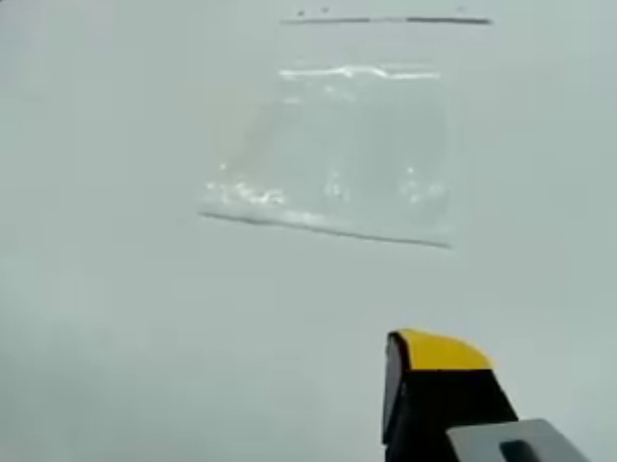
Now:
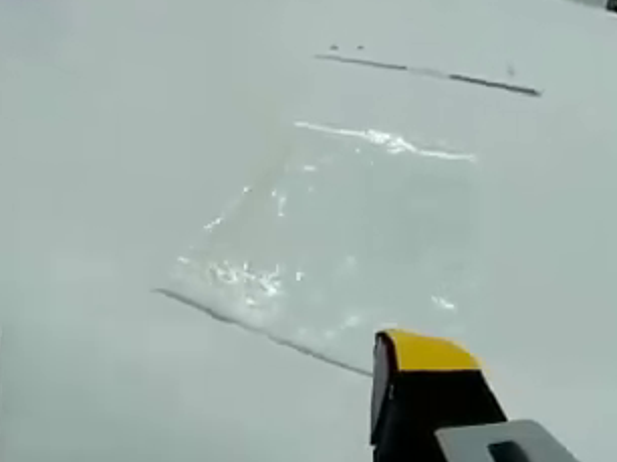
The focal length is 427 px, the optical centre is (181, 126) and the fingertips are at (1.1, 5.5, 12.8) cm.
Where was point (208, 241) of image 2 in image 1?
[225, 174]
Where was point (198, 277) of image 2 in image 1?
[225, 196]
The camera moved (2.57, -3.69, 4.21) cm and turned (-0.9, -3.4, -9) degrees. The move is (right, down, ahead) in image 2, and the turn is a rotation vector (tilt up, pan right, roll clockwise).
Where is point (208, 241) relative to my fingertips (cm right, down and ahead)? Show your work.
Match in image 1: (225, 174)
Lens distortion: small
Without the rotation = (225, 174) rotated by (0.9, 3.4, 9) degrees = (243, 176)
Parallax in y = 176 - 241 = -65 px
Pixels from centre = 176 - 126 = 50 px
Depth = (focal length * move down - pixels from centre * move ahead) / parallax = (427 * (-3.69) - 50 * 4.21) / (-65) = (-1575.63 - 210.5) / (-65) = -1786.13 / (-65) = 27.5 cm
Right of the camera: about 1.8 cm
Down from the camera: about 7.6 cm
Offset = (right, down, depth) - fingertips = (1.8, 7.6, 27.5) - (1.1, 5.5, 12.8) = (0.7, 2.1, 14.7) cm
Would the fingertips close on that exact spot? no
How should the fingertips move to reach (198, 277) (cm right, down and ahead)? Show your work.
Match in image 1: (225, 196)
Lens distortion: too large to triangulate
Depth: about 24.8 cm
Right of the camera: about 1.0 cm
Down from the camera: about 9.2 cm
Offset = (right, down, depth) - fingertips = (1.0, 9.2, 24.8) - (1.1, 5.5, 12.8) = (-0.1, 3.7, 12.0) cm
Would the fingertips close on that exact spot? no
